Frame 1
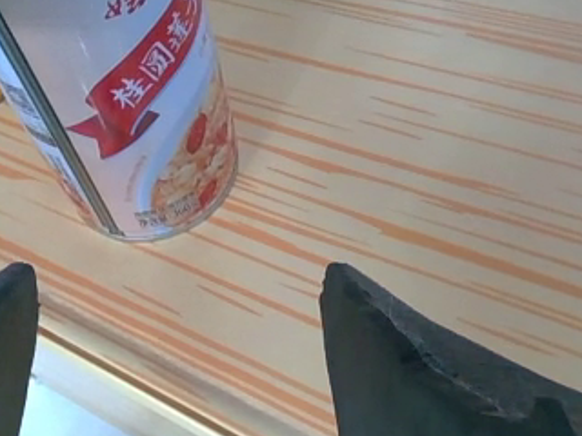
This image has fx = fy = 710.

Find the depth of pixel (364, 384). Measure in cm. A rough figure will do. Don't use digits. Twelve centimetres
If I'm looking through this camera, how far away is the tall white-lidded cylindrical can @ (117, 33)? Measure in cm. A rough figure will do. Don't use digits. Seventeen centimetres
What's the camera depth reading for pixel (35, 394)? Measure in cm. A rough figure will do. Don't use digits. Fifty-four centimetres
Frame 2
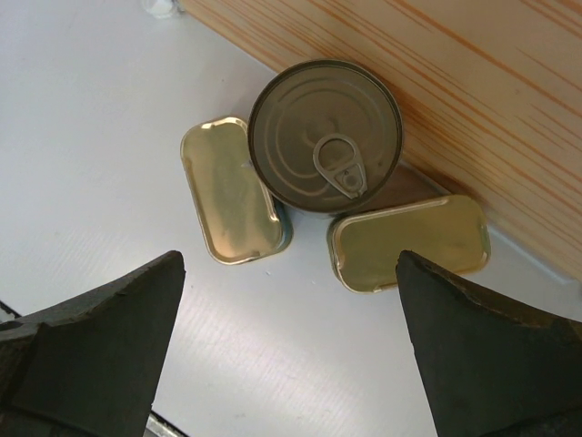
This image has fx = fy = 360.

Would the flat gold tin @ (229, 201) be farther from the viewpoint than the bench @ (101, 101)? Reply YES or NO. NO
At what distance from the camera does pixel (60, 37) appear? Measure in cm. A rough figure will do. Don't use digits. Thirty centimetres
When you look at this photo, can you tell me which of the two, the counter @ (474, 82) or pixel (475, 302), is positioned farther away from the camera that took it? The counter @ (474, 82)
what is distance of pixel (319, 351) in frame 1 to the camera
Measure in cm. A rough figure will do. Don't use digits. Twenty-one centimetres
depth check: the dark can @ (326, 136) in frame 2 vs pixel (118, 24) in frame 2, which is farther Pixel (118, 24) in frame 2
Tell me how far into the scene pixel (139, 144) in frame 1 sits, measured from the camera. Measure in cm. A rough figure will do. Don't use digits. Twenty centimetres
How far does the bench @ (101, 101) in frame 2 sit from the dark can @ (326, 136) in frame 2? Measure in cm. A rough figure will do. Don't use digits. Twenty-two centimetres
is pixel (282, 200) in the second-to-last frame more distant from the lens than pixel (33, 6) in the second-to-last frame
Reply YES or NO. YES
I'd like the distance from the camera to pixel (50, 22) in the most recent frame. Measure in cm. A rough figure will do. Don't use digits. Thirty centimetres
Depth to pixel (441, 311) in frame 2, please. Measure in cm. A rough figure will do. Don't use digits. Eleven centimetres
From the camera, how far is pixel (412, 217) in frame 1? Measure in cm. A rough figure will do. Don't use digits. Twenty-three centimetres
